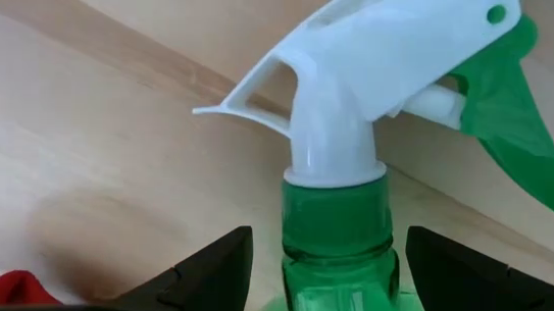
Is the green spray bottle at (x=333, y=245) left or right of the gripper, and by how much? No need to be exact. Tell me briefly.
2 mm to the left or so.
